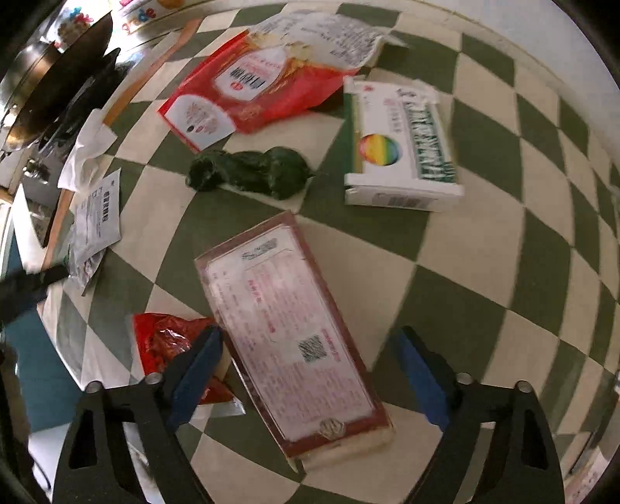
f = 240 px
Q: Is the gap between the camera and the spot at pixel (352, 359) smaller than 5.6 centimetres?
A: no
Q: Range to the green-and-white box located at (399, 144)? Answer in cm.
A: 12.3 centimetres
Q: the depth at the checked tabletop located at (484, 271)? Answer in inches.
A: 5.1 inches
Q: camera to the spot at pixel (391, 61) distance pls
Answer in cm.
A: 16.4 centimetres
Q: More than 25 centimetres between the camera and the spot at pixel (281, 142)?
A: no
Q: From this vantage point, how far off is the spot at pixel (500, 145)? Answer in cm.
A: 14.9 centimetres
